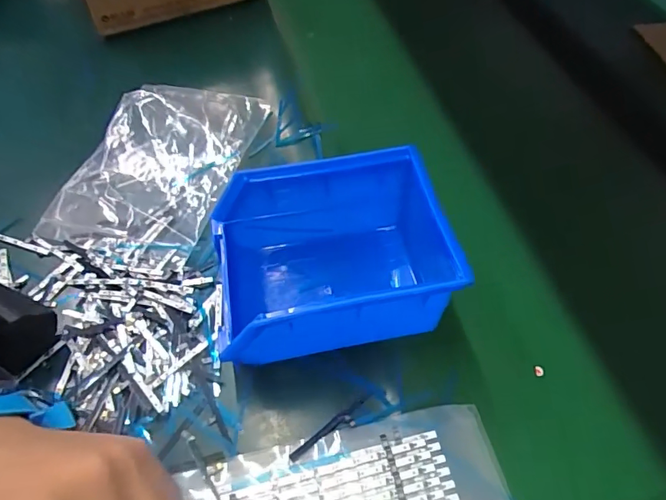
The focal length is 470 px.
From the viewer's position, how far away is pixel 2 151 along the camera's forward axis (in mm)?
783

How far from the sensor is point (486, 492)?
25.0 cm

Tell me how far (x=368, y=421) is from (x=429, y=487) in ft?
0.152

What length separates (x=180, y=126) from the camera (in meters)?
0.404

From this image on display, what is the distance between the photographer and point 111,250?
33.9cm

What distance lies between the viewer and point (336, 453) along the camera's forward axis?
0.845 feet

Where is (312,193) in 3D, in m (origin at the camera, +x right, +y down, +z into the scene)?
(-0.014, -0.037, 0.306)

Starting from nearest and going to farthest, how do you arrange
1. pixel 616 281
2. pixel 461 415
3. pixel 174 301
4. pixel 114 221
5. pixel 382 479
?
1. pixel 382 479
2. pixel 461 415
3. pixel 174 301
4. pixel 114 221
5. pixel 616 281

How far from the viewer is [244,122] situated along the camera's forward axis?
0.407 meters

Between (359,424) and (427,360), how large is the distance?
6.2cm

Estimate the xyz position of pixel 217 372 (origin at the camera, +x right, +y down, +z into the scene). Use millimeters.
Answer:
(-72, 76, 289)

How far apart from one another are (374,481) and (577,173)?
1.499 feet

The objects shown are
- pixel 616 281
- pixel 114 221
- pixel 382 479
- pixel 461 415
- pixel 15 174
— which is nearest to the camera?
pixel 382 479

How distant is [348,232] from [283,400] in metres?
0.125

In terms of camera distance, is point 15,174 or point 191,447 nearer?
point 191,447

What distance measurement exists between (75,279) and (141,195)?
3.13 inches

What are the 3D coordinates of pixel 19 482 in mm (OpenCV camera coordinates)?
(-113, 84, 168)

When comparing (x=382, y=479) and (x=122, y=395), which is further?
(x=122, y=395)

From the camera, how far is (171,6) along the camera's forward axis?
0.524m

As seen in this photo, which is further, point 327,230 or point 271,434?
point 327,230

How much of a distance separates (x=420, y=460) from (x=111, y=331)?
203 mm

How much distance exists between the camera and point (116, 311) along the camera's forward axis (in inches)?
12.00

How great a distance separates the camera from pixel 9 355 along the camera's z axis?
271 mm
